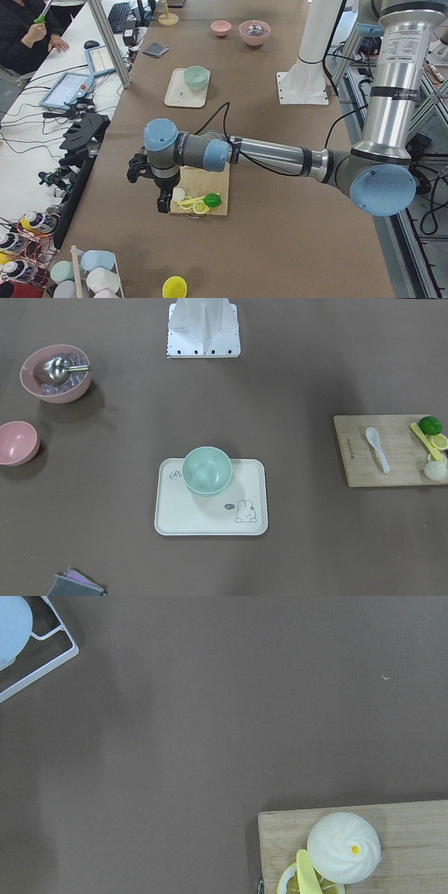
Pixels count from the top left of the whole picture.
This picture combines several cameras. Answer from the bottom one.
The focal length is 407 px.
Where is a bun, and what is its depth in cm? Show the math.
Pixel: (344, 847)
Edge pixels: (328, 815), (361, 881)
Span in pixels = √((361 - 328)² + (881 - 815)²) = 74 px
Real span ≈ 5.8 cm
Distance from the camera = focal length × real span / span in pixels = 407 × 5.8 / 74 = 31.9 cm
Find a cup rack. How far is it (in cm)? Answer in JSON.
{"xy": [24, 681], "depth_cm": 40.5}
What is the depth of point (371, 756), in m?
0.380
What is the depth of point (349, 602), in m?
0.394
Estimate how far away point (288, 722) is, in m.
0.388
